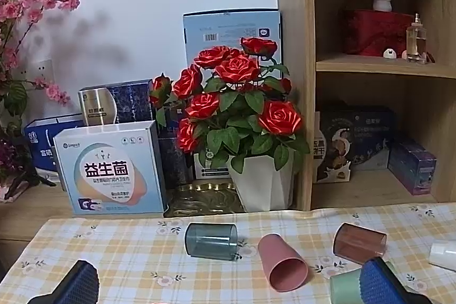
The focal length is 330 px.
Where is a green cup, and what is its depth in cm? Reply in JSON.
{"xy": [345, 287], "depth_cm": 46.5}
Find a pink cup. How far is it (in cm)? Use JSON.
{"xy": [286, 270], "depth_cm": 57.0}
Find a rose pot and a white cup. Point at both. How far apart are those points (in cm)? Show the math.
Rose pot: at (265, 189), depth ~ 73.3 cm
White cup: at (444, 254), depth ~ 50.7 cm
Offset in the image plane ~ 35.0 cm
Depth offset = 73.3 - 50.7 = 22.6 cm
Total distance = sqrt(offset in the image plane**2 + depth offset**2) = sqrt(35.0**2 + 22.6**2) = 41.7 cm
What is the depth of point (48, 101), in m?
1.03
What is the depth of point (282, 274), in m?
0.56
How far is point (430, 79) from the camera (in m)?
0.78
